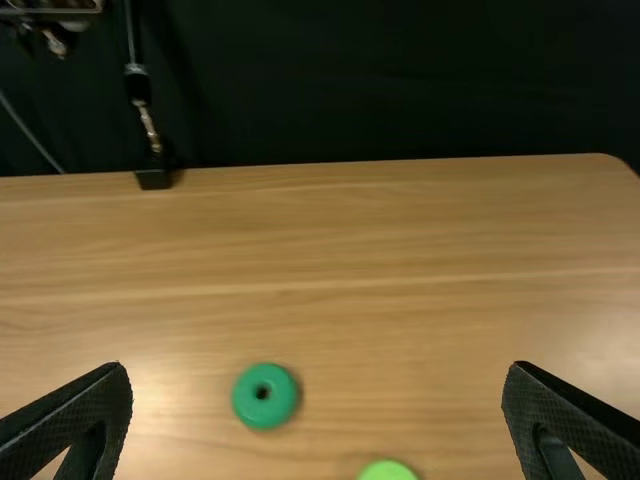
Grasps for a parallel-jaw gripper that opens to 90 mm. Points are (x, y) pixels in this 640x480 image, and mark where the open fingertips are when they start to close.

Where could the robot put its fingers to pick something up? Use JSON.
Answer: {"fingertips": [[223, 416], [306, 382]]}

